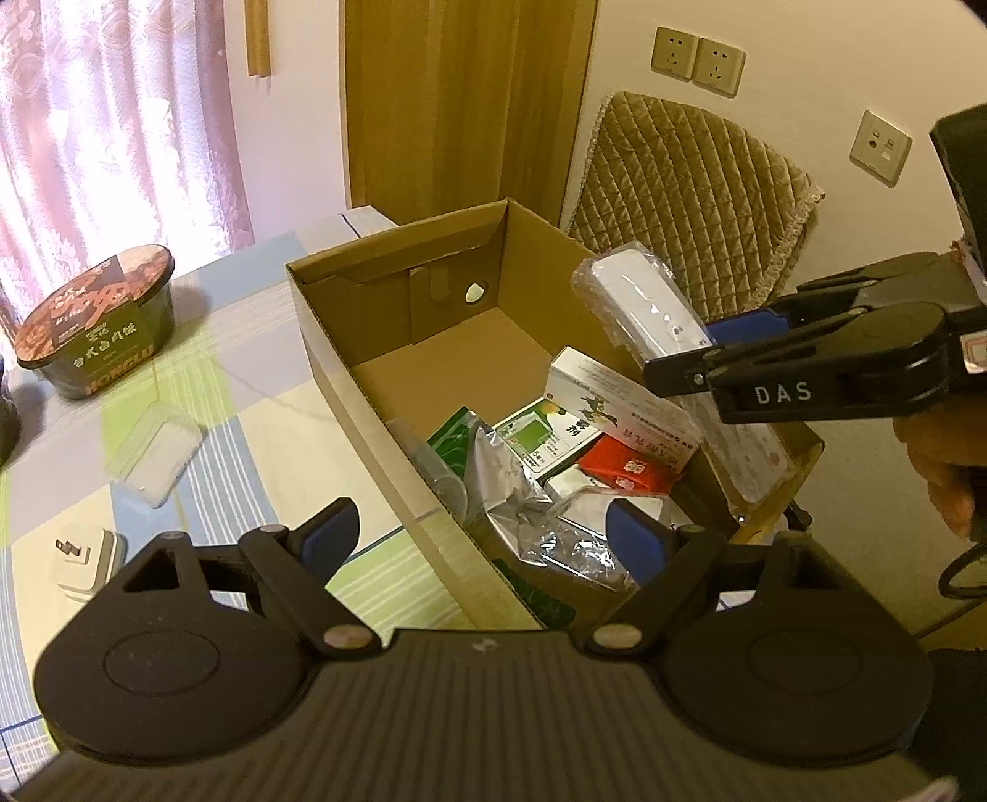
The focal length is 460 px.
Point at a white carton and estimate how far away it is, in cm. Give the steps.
Position in the image: (611, 402)
Edges: (608, 434), (637, 383)
Size in pixels = √((637 - 608)² + (434 - 383)²) = 59 px
True size ≈ 4.4 cm
Depth = focal length · true size / size in pixels = 460 · 4.4 / 59 = 34.3 cm
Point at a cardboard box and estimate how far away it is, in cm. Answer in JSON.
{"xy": [395, 340], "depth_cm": 42.5}
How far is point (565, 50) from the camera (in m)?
0.657
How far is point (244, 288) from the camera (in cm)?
48.7
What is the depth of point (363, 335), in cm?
39.7
